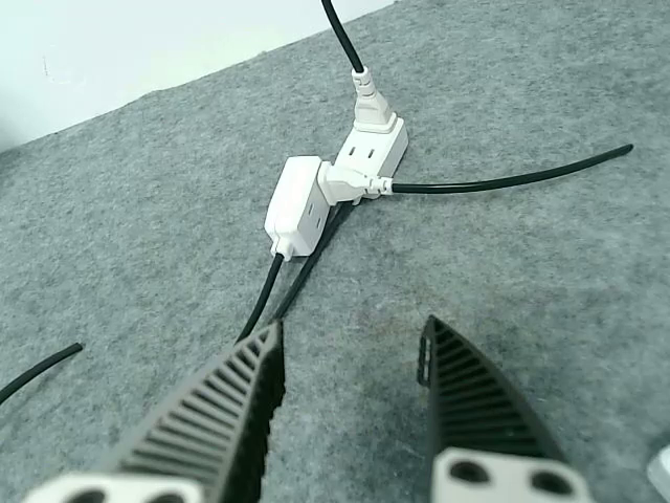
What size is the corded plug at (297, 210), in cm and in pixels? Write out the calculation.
Actual size ≈ 5.6 cm
Opposite edges: (283, 254), (316, 157)
Apparent size = sqrt((316 - 283)^2 + (254 - 157)^2) = 102 px
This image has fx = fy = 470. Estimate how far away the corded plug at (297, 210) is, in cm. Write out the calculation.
Depth = focal length * actual size / apparent size = 470 * 5.6 / 102 = 25.8 cm
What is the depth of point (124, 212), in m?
0.328
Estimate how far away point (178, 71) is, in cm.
42.2
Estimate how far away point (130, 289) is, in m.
0.279
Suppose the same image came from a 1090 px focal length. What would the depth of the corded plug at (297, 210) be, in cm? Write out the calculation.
Depth = focal length * actual size / apparent size = 1090 * 5.6 / 102 = 59.8 cm
